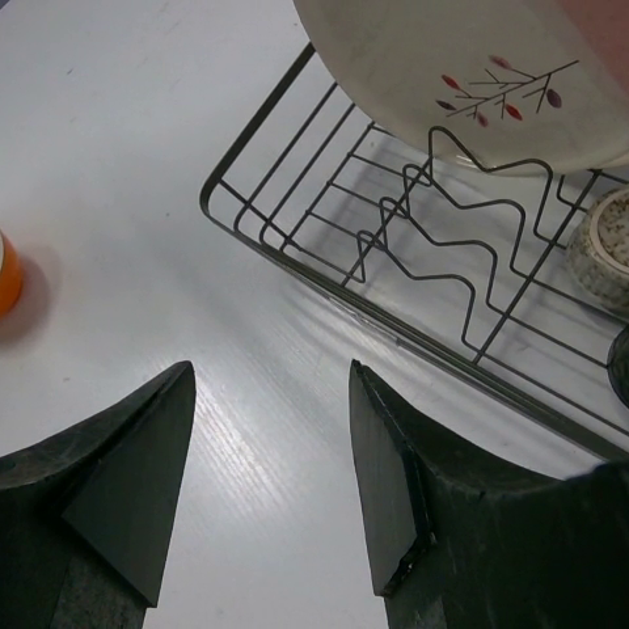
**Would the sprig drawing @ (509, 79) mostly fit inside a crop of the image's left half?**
no

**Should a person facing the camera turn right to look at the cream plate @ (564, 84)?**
no

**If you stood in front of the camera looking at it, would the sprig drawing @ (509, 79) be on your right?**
no

